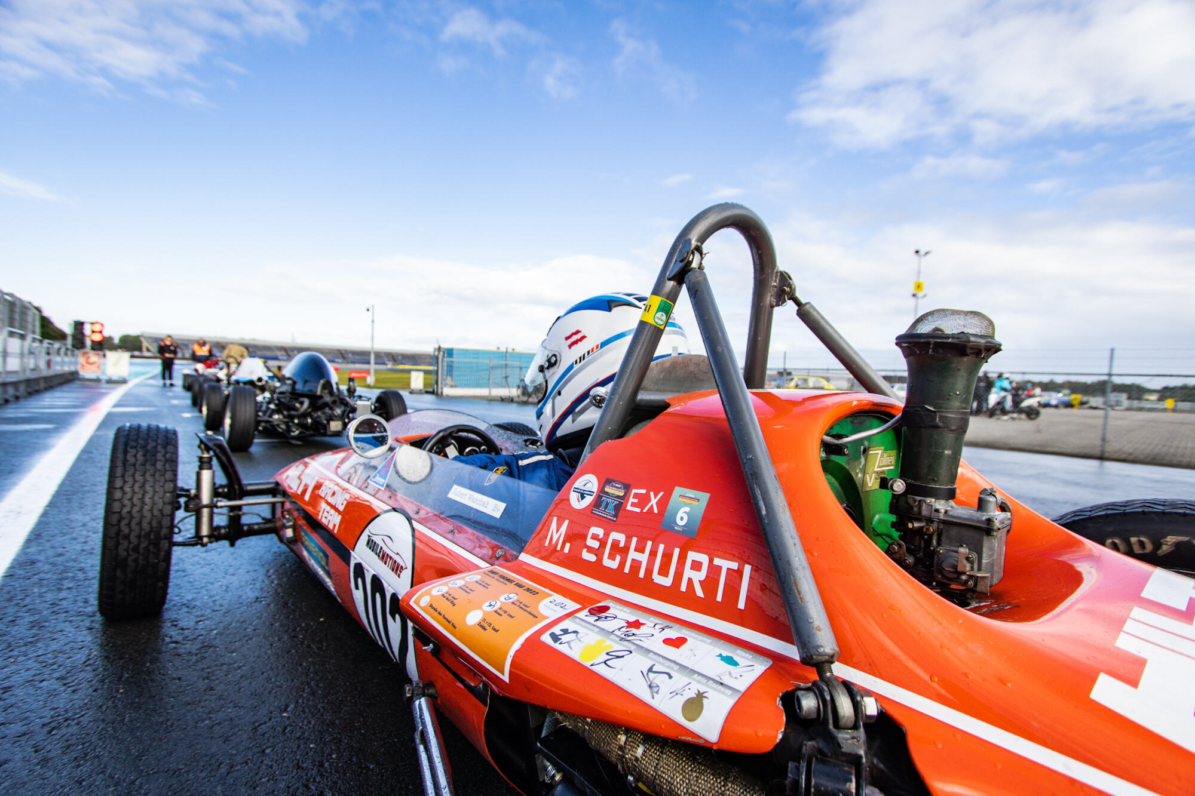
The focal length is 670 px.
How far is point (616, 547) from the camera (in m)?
1.218
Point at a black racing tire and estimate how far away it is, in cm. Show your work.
Position in the image: (137, 522)
Opposite edges: (128, 618), (147, 424)
Size in the image = √((147 − 128)² + (618 − 424)²) = 195 px
Real size ≈ 52.8 cm
Depth = focal length × real size ÷ size in the image = 670 × 52.8 ÷ 195 = 181.4 cm
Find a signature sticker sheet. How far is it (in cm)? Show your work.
Position in the image: (659, 663)
Opposite edges: (557, 625), (741, 694)
Size in the image = √((741 − 557)² + (694 − 625)²) = 197 px
Real size ≈ 29.3 cm
Depth = focal length × real size ÷ size in the image = 670 × 29.3 ÷ 197 = 99.6 cm
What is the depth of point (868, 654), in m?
0.954
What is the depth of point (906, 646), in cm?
94.1
